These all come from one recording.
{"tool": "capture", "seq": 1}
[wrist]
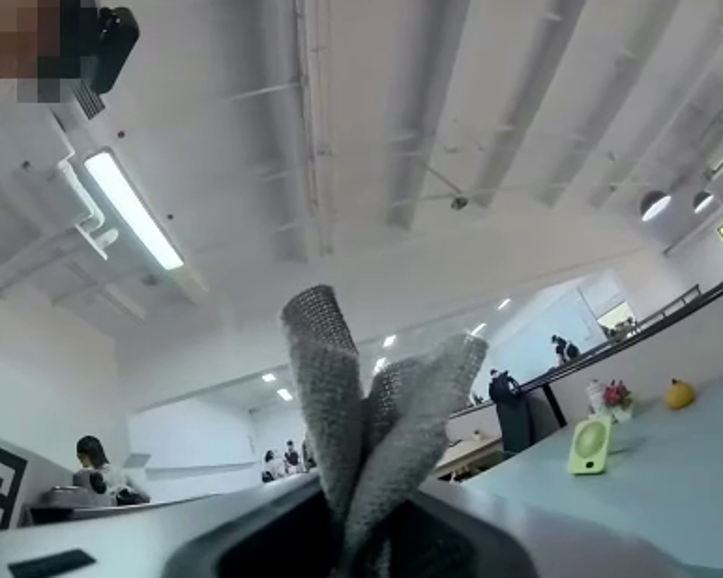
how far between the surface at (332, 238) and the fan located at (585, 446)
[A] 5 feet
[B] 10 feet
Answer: B
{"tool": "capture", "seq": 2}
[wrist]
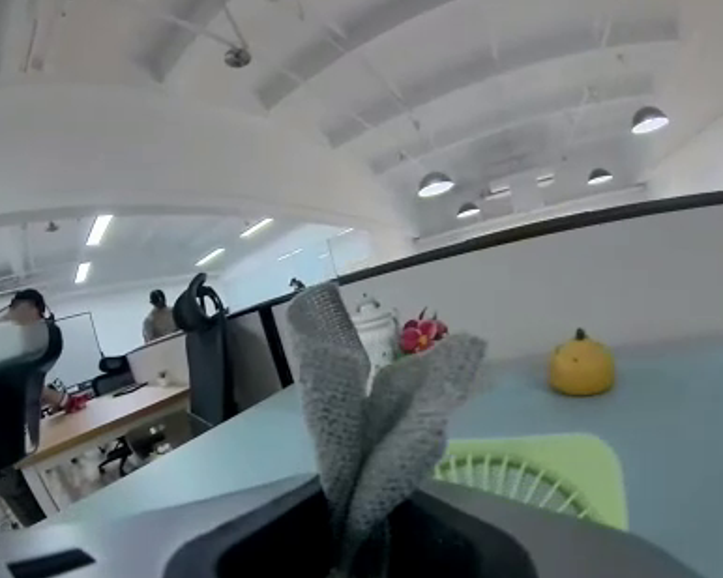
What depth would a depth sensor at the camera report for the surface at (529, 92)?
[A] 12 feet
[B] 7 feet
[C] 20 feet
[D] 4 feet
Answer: A
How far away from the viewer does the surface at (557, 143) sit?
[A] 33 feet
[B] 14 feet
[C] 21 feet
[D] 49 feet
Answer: B
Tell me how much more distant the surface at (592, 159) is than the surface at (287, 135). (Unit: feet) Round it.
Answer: 2 feet.
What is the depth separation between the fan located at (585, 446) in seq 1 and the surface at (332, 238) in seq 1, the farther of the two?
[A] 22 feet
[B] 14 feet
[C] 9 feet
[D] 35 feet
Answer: C
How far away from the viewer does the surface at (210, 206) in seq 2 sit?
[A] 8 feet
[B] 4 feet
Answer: A
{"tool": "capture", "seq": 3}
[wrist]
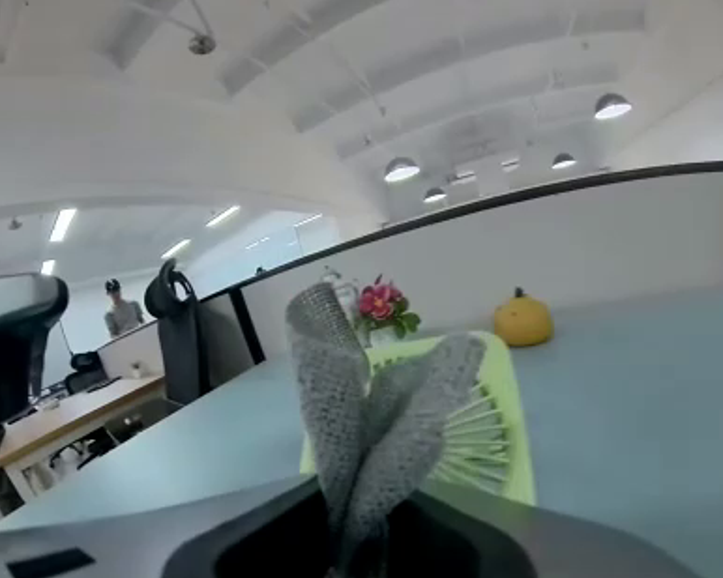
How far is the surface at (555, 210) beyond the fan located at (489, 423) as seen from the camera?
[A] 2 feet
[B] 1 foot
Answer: B
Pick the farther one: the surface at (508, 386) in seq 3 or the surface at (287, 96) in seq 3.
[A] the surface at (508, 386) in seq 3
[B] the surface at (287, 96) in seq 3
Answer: B
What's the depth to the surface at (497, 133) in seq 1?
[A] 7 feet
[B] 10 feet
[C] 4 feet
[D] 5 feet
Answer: B
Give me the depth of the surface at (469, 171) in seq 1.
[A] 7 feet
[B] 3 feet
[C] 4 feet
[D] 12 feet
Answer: D
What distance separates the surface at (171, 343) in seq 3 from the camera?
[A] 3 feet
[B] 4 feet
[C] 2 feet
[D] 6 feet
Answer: A
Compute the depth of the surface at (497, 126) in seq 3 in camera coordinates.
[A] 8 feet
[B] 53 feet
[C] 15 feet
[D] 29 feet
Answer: C
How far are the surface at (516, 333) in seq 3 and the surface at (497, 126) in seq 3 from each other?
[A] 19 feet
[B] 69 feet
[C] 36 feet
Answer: A
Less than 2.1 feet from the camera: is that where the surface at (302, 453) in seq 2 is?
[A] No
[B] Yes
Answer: B
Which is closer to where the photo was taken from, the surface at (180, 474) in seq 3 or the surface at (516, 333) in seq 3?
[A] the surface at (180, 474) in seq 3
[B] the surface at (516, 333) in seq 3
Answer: A
